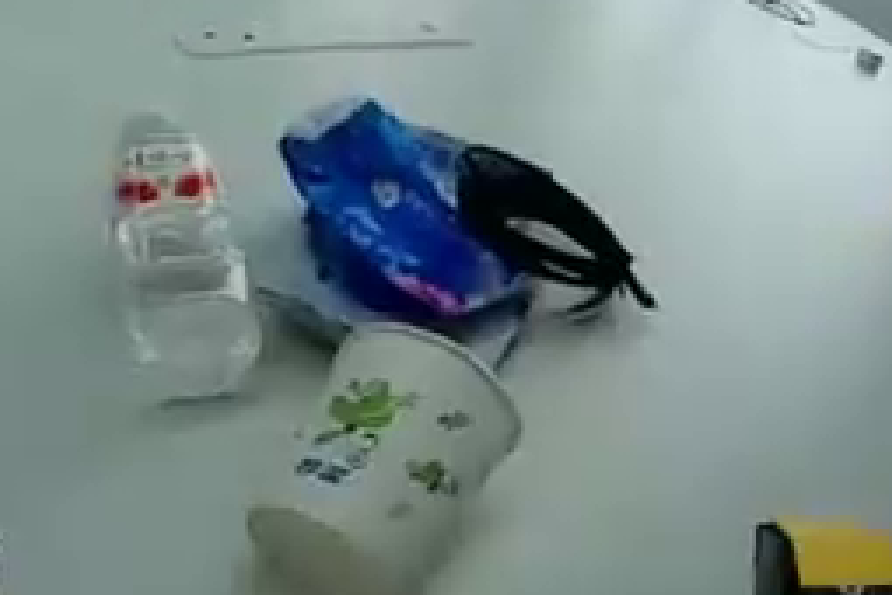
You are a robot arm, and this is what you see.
I'm curious how wide the white paper cup is.
Answer: about 5.6 centimetres
How far is the white paper cup from me, looking through this camera?
Answer: about 22.7 centimetres
